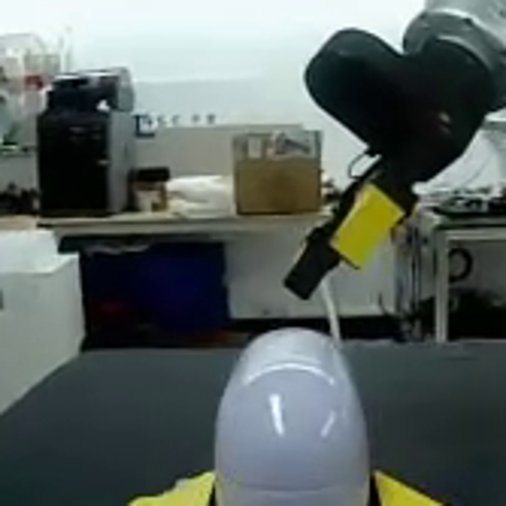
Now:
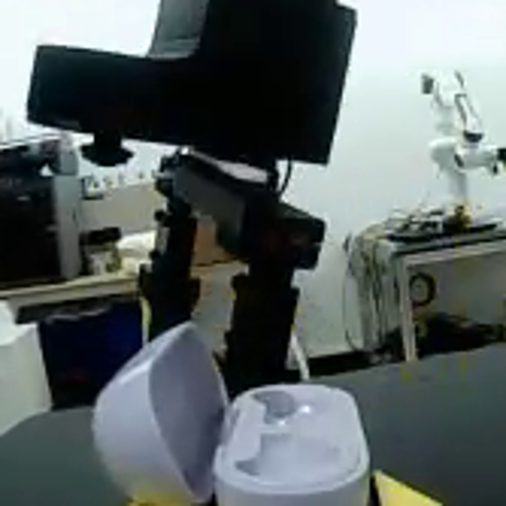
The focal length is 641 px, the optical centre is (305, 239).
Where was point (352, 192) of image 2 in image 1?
hidden
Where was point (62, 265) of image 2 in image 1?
[109, 198]
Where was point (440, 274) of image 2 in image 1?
[479, 251]
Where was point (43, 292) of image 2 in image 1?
[88, 224]
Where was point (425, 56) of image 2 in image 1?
hidden
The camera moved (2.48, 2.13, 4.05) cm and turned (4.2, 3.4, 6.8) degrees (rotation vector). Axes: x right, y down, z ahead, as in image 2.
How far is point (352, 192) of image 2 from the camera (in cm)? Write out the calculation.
Same point in image 1: hidden, so can't triangulate
Depth by eye ~ 308.4 cm
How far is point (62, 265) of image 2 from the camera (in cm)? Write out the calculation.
Same point in image 1: (109, 198)
Lens distortion: too large to triangulate
Depth by eye ~ 262.0 cm
